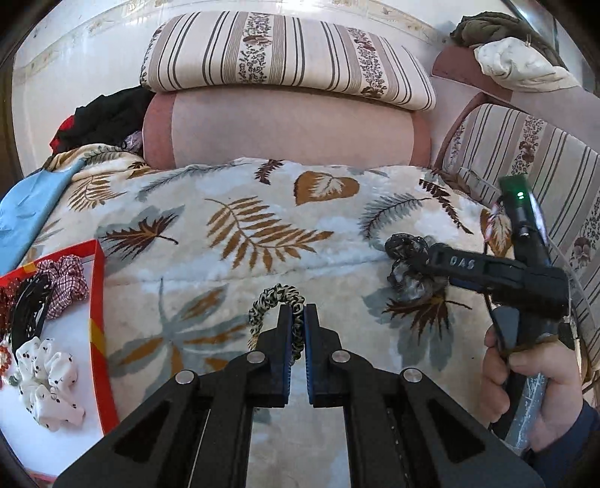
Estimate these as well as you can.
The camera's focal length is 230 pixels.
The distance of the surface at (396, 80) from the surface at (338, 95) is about 155mm.
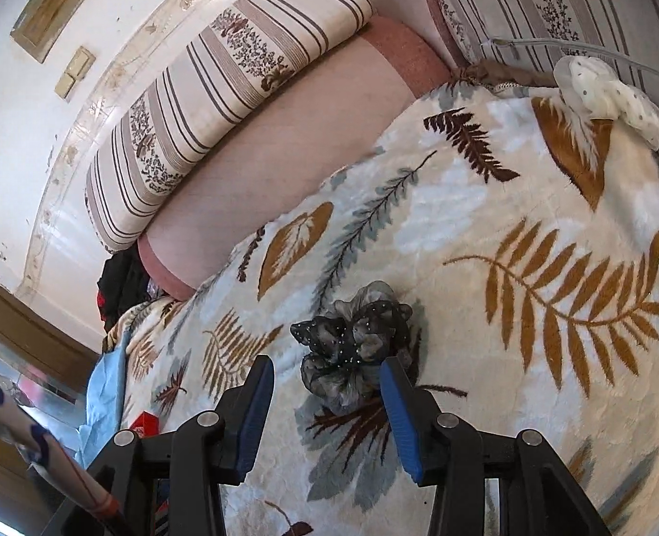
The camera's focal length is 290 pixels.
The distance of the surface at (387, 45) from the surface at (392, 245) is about 397mm.
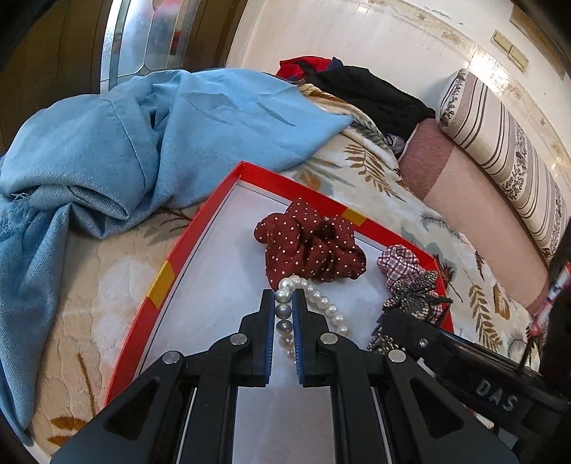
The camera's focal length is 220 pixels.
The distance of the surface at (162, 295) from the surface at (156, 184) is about 91mm.
